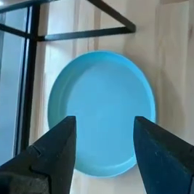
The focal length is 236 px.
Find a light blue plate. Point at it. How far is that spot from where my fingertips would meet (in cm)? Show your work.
Where the fingertips would meet: at (108, 127), depth ~ 11.0 cm
Light blue plate: at (102, 113), depth ~ 36.3 cm
Forward = object depth - fingertip depth = 36.3 - 11.0 = 25.3 cm
Right of the fingertips ~ 1.4 cm
Down from the fingertips ~ 2.3 cm
Total distance = sqrt(forward**2 + right**2 + down**2) = sqrt(25.3**2 + 1.4**2 + 2.3**2) = 25.4 cm
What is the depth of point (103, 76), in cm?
36.6
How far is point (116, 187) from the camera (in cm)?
34.0
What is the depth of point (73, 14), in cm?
41.6
